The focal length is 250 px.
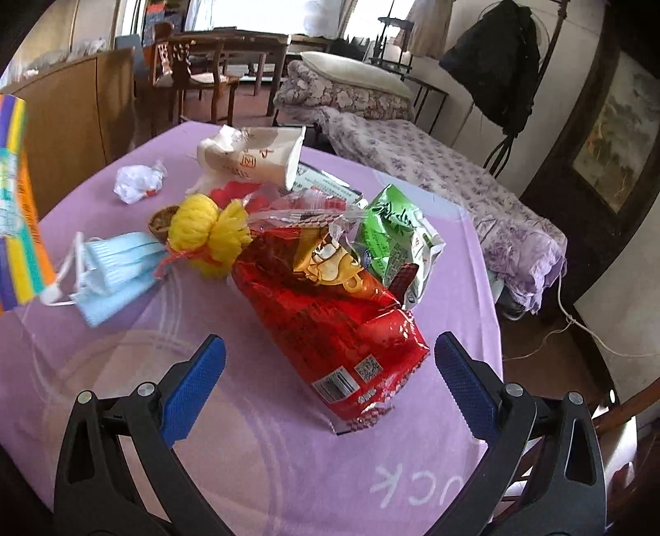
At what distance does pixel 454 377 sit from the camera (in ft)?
0.28

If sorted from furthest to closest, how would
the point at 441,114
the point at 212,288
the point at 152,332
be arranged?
the point at 441,114
the point at 212,288
the point at 152,332

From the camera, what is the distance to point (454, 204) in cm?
33.0

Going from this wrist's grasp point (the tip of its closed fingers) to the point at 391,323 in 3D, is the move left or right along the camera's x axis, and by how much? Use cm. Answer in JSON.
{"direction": "right", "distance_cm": 2.7}

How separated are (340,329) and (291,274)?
0.03m

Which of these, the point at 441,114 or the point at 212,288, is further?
the point at 441,114

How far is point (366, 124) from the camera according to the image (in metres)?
1.14

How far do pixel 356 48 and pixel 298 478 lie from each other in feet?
11.24

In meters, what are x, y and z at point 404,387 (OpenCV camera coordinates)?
(0.046, 0.077, 0.140)

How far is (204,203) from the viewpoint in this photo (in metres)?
0.14

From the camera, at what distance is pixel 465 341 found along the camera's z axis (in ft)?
0.57

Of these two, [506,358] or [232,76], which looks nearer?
[506,358]

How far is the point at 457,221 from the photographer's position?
0.30m

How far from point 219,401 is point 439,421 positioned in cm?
13.1

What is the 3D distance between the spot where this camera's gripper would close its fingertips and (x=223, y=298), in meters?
0.07

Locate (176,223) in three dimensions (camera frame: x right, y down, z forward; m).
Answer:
(-0.089, -0.024, 0.126)

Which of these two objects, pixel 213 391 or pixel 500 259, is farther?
pixel 500 259

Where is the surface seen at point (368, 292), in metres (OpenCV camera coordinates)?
(0.017, 0.013, 0.116)

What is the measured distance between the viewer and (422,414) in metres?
0.13

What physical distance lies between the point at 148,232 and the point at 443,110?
1.92 m

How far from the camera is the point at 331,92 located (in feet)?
3.58

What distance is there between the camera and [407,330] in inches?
4.52

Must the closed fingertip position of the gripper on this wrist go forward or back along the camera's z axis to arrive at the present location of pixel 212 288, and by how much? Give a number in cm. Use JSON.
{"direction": "forward", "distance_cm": 2.4}

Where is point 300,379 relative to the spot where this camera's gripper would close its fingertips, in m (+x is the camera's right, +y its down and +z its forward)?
(-0.018, 0.028, 0.001)

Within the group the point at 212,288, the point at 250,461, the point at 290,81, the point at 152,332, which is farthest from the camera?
the point at 290,81

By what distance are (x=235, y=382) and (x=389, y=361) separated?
0.267 ft

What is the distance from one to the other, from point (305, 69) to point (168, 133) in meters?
1.19
